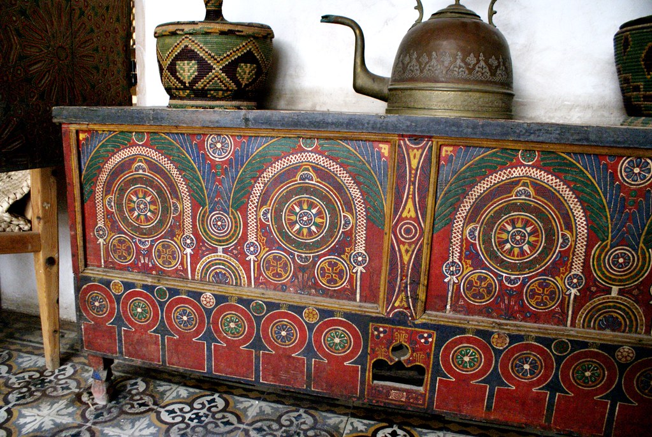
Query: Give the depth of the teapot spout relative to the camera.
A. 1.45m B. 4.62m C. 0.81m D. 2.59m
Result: A. 1.45m
